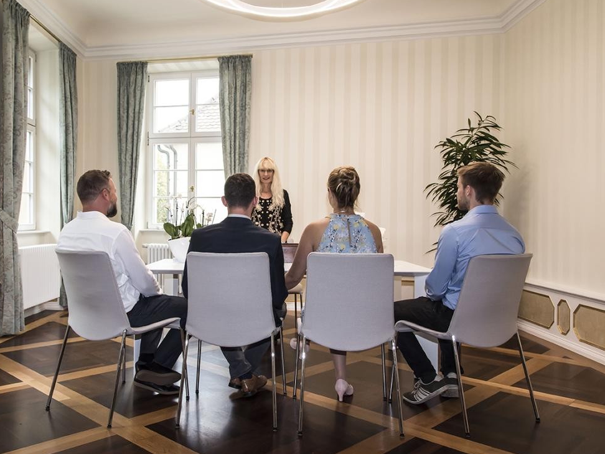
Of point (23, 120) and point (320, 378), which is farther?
point (23, 120)

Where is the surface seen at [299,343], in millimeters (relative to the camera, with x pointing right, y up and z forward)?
(-21, -700, 2941)

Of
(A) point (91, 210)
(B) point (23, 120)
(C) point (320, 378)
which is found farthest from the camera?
(B) point (23, 120)

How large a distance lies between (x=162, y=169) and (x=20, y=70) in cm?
229

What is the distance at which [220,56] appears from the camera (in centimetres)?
591

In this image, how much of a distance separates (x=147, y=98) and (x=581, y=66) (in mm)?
4898

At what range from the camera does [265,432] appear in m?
2.36

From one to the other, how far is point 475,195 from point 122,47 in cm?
515

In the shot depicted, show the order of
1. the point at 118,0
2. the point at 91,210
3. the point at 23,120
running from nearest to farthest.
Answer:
the point at 91,210, the point at 23,120, the point at 118,0

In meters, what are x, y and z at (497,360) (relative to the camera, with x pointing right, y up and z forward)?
(1.48, -1.01, 3.85)

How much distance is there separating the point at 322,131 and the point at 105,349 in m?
3.53

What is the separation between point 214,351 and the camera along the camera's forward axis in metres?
3.80

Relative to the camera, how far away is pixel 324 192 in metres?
5.96

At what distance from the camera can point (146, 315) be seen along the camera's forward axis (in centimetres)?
260

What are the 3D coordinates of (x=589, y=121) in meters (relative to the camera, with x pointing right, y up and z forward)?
(2.34, 0.87, 4.17)

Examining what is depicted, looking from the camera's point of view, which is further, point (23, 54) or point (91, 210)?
point (23, 54)

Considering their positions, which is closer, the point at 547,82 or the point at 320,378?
the point at 320,378

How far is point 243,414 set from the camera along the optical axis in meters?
2.57

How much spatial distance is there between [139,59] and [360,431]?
541cm

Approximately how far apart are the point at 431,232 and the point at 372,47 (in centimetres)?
230

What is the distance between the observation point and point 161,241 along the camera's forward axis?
6291mm

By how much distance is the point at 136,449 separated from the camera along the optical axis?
2.12m

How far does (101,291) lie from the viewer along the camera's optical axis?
230 centimetres
